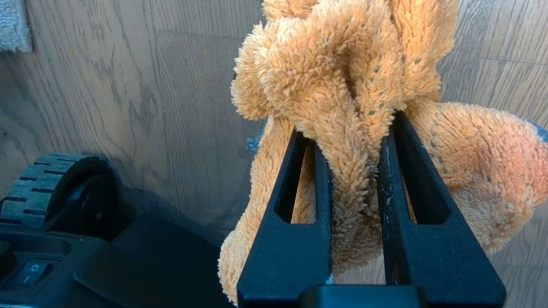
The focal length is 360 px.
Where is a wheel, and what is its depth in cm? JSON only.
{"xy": [47, 182], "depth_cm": 40.6}
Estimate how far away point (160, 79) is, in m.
0.453
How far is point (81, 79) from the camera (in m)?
0.456
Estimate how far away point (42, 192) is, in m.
0.400
